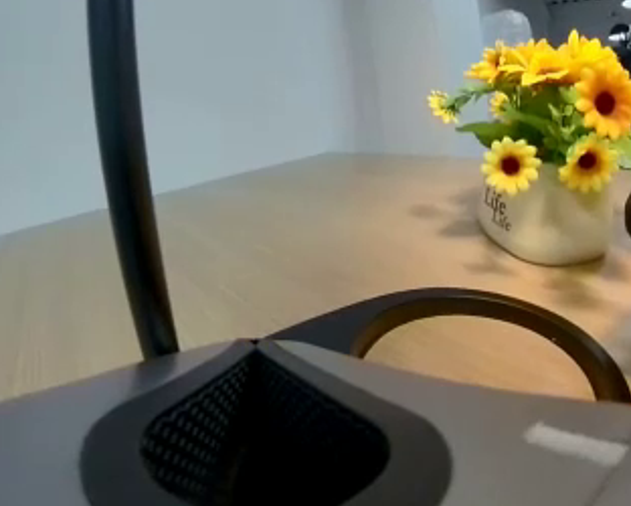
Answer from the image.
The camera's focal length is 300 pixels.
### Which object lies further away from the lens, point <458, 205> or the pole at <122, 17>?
point <458, 205>

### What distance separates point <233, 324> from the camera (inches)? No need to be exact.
around 8 inches

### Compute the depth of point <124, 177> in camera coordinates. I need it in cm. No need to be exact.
around 6 centimeters

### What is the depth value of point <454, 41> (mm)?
around 945 millimeters

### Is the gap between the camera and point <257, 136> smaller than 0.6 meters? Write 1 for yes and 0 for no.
0

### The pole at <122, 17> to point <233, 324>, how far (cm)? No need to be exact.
around 18 centimeters

